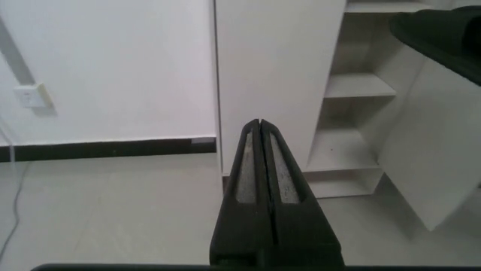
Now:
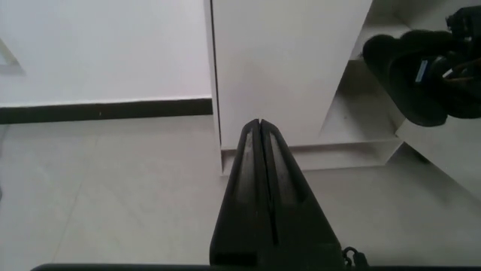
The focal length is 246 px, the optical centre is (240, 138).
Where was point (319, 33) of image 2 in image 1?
[299, 75]
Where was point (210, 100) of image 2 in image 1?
[214, 138]
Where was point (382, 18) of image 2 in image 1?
[353, 68]
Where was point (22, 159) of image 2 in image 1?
[42, 191]
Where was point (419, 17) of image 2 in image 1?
[380, 66]
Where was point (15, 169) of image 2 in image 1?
[34, 200]
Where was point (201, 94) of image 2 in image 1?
[205, 133]
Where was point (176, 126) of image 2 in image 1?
[182, 162]
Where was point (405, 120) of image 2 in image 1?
[381, 148]
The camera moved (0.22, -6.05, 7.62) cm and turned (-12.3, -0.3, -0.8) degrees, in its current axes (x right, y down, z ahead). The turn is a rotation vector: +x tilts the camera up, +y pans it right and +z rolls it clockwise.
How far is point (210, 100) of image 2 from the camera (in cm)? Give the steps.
Match in image 1: (214, 138)
Lens distortion: small
Without the rotation = (214, 138) rotated by (12.3, 0.3, 0.8) degrees = (215, 84)
Parallax in y = 84 − 100 = -16 px
Pixels from centre = 84 − 138 = -54 px
Depth = (focal length × move down − pixels from centre × move ahead) / parallax = (246 × (-6.05) − (-54) × 7.62) / (-16) = (-1488.3 − (-411.48)) / (-16) = -1076.82 / (-16) = 67.3 cm
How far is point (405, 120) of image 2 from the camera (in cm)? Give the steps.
Match in image 1: (381, 148)
Lens distortion: small
Without the rotation = (381, 148) rotated by (12.3, 0.3, 0.8) degrees = (385, 97)
Parallax in y = 97 − 120 = -23 px
Pixels from centre = 97 − 138 = -41 px
Depth = (focal length × move down − pixels from centre × move ahead) / parallax = (246 × (-6.05) − (-41) × 7.62) / (-23) = (-1488.3 − (-312.42)) / (-23) = -1175.88 / (-23) = 51.1 cm
